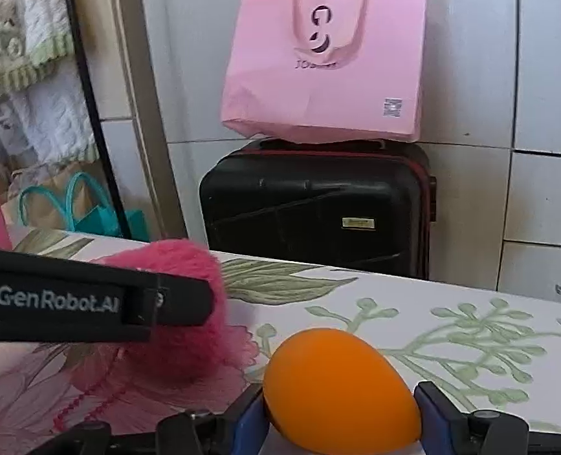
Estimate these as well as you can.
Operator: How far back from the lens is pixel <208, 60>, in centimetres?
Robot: 90.2 cm.
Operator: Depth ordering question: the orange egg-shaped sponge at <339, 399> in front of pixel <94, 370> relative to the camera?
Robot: Yes.
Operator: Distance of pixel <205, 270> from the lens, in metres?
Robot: 0.198 m.
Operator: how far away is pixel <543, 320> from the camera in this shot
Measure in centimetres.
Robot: 19.7 cm.
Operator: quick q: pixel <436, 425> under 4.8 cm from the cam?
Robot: No.
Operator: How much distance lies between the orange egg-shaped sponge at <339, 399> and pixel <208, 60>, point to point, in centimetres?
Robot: 87.9 cm.
